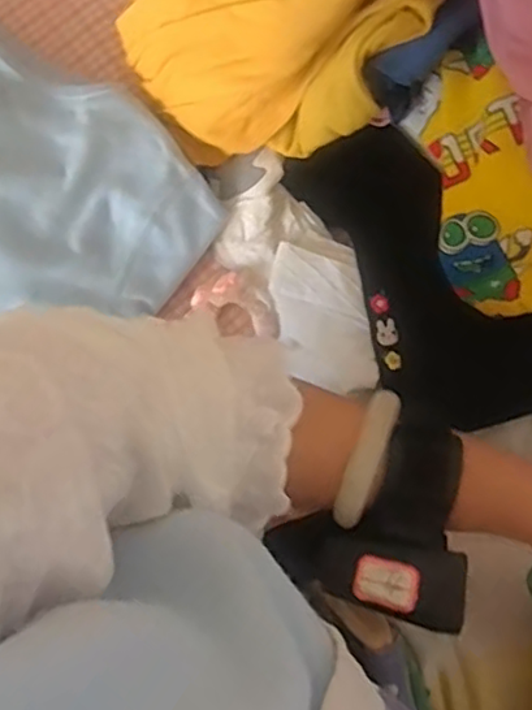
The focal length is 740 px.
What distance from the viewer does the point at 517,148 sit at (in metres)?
0.388

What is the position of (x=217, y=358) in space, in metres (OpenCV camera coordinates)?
(-0.021, 0.000, 0.352)

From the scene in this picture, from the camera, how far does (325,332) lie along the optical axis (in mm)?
505

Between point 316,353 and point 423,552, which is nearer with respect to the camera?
point 423,552

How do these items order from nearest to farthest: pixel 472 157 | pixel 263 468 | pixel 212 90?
pixel 263 468 → pixel 472 157 → pixel 212 90

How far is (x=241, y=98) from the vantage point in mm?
474

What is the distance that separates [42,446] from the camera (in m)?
0.255

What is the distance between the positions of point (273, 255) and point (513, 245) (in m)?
0.183

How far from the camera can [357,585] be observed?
0.361m

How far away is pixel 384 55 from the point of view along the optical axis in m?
0.408

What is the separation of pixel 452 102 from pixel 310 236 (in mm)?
149

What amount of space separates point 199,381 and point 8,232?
0.773ft

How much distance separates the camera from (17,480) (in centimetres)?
25.0

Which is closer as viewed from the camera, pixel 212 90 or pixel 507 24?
pixel 507 24

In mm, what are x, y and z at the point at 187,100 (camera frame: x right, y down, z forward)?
(-54, -175, 497)

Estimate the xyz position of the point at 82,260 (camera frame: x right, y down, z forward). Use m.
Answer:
(-0.123, -0.066, 0.517)

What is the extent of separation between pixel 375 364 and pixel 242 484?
16.9 centimetres

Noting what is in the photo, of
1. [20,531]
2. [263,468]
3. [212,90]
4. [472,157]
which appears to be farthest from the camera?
[212,90]

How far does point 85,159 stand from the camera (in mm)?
511

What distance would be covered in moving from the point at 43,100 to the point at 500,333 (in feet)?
1.181

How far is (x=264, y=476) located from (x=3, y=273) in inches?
10.38

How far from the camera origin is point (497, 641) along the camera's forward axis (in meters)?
0.438
